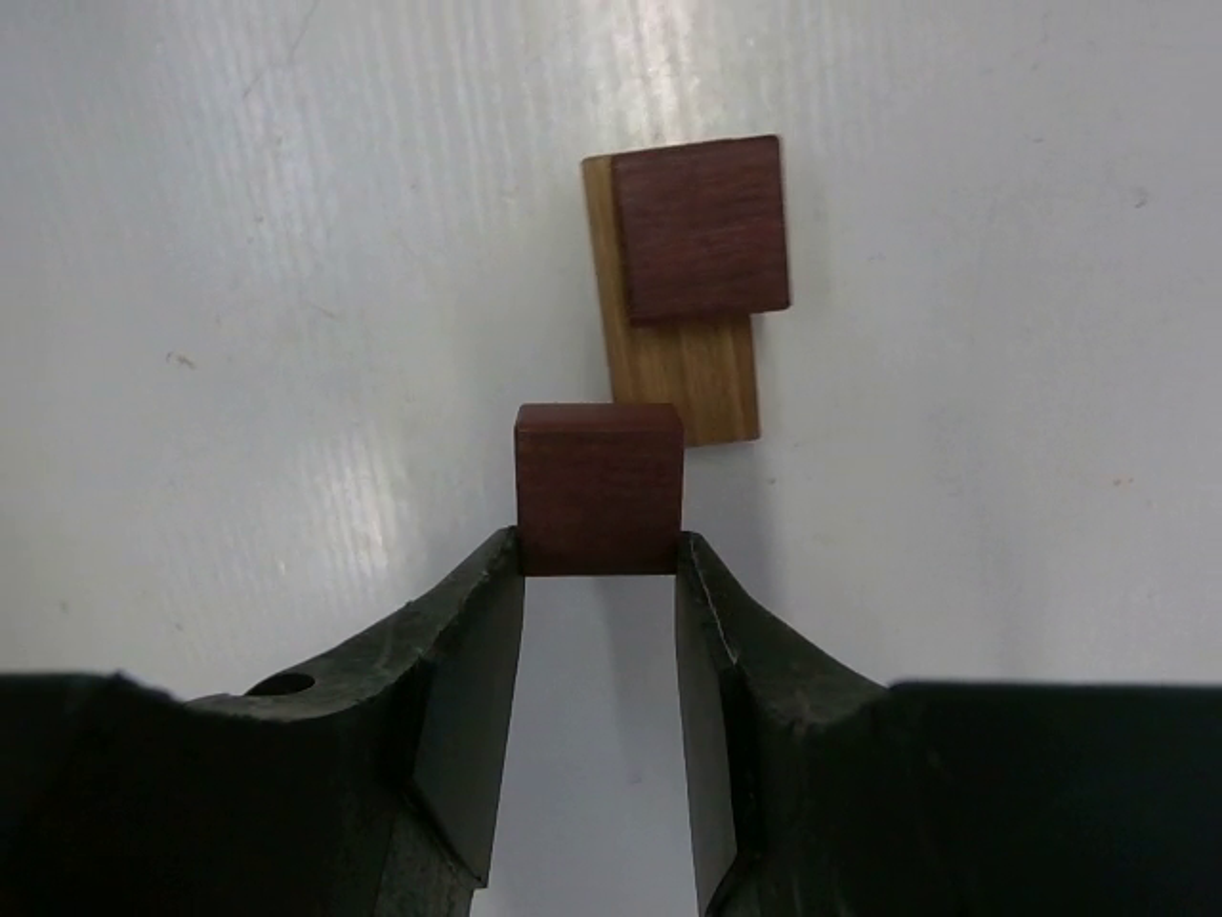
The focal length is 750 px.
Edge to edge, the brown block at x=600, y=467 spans 0.029 m.
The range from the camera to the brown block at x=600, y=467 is 0.132 m.
